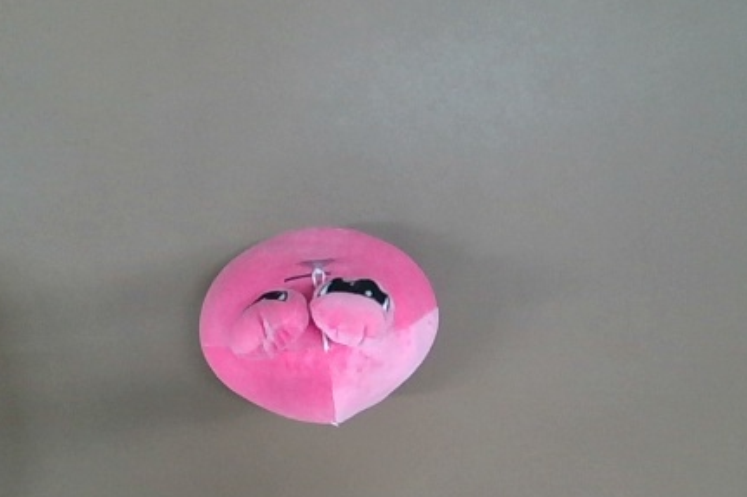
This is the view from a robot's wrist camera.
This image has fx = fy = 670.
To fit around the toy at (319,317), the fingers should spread 6.7 inches.
